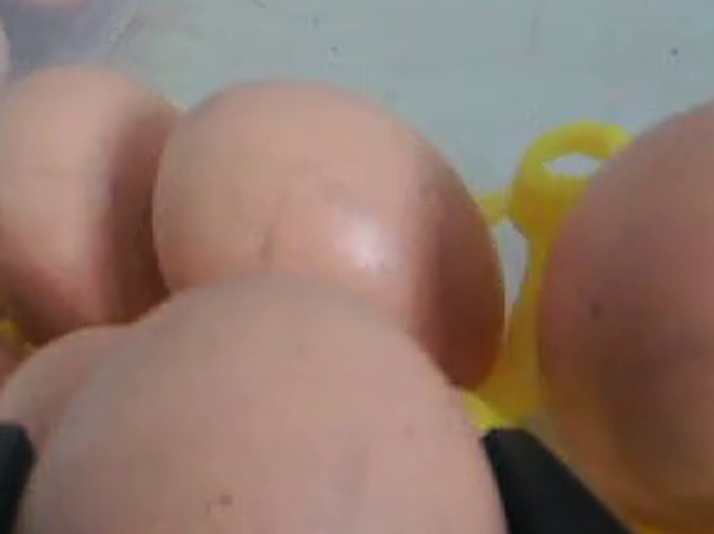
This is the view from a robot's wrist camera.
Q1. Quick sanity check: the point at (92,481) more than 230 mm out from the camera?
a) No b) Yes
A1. a

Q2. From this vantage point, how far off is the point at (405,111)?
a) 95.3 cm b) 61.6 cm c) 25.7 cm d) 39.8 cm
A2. c

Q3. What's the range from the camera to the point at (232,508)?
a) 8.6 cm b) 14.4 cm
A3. a

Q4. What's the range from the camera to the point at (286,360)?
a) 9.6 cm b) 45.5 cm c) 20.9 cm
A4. a

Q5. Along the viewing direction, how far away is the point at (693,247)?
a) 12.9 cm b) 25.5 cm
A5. a

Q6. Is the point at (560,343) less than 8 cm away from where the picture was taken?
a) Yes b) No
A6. b

